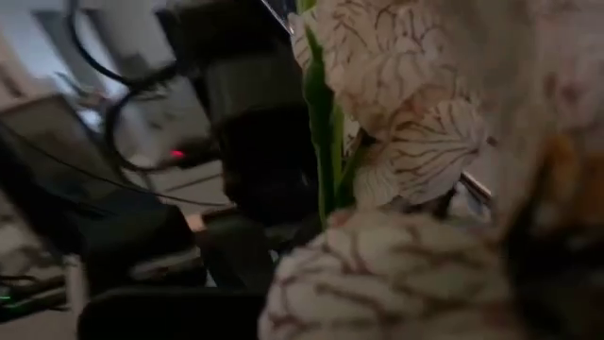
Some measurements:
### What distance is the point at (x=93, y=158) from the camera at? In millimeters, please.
1495 millimeters

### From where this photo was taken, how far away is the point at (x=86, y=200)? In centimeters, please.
52.0 centimeters

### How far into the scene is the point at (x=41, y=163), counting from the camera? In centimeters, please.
50.8 centimeters

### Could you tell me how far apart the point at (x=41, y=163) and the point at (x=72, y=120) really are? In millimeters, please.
1175 millimeters

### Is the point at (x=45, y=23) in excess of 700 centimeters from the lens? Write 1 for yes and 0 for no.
0

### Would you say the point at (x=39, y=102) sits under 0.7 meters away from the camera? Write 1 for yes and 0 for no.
0

